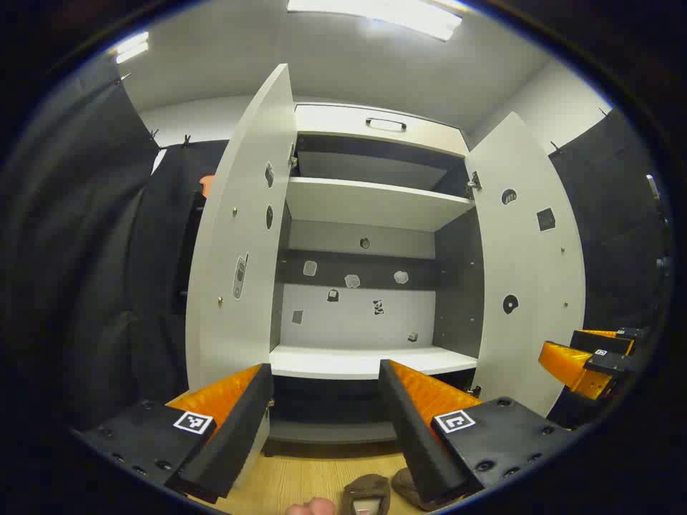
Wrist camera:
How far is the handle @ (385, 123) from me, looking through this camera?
55.0cm.
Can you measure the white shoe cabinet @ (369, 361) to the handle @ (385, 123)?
72.4cm.
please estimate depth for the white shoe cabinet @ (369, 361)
48.8cm.
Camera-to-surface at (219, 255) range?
17.5cm.
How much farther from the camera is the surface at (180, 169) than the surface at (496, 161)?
43.6cm.
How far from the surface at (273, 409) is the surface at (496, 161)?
94.8cm.
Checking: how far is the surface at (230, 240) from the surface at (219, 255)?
3.0cm.
